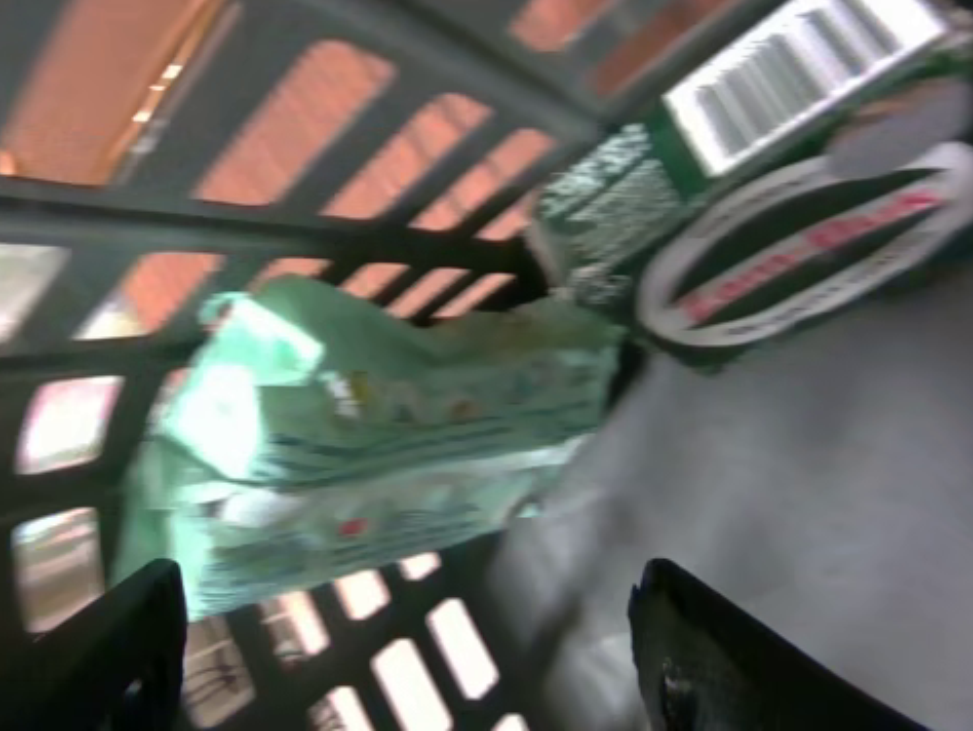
### A stop to keep the barcode from being shoved away by the gripper should go on which side of the barcode, right or left, in the camera's view?
Right.

### If the image gets a direction arrow showing which way the barcode must move to reach the gripper, does it point left or right?
Left.

